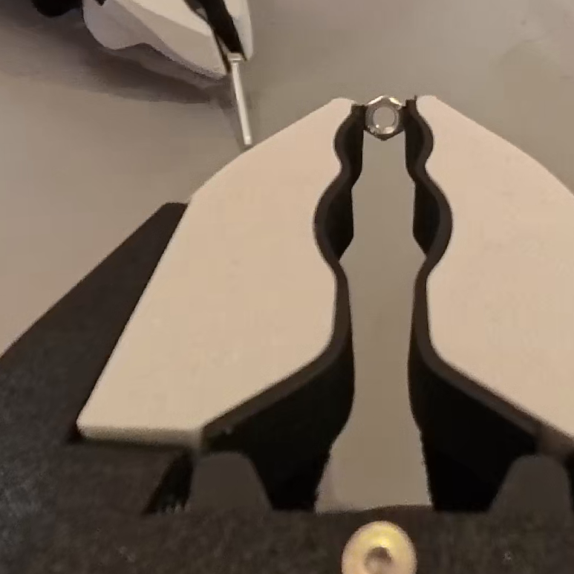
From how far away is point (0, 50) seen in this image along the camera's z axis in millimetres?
293

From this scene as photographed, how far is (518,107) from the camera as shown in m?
0.272

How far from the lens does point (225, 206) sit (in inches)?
3.79

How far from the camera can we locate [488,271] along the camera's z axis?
81mm

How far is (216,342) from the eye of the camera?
0.257 feet

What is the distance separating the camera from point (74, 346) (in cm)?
8.0

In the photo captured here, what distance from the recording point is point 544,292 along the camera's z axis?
7.7cm

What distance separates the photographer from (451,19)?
1.008 feet

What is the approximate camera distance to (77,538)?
6.5 cm
